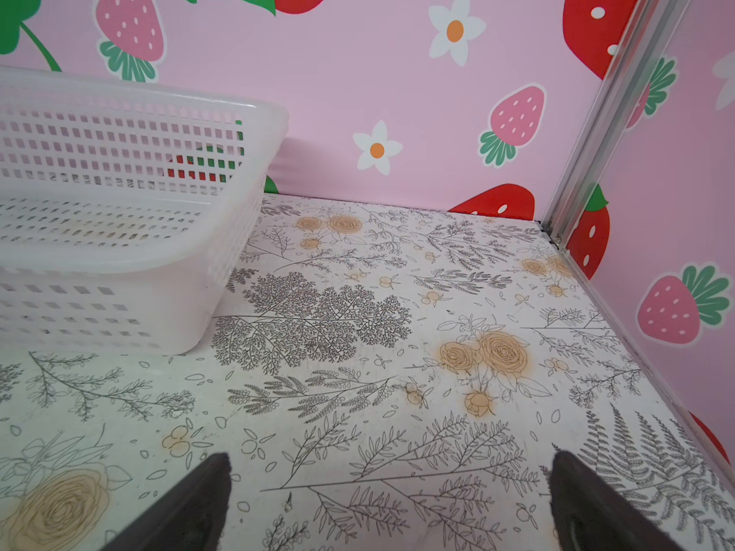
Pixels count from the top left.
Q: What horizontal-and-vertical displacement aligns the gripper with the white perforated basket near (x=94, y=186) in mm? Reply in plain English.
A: To face the white perforated basket near (x=94, y=186) head-on, the hand should translate 309mm to the left and 18mm up.
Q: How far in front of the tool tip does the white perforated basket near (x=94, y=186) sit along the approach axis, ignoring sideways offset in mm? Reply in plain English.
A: The fingertips would come level with the white perforated basket near (x=94, y=186) after a forward move of 296mm.
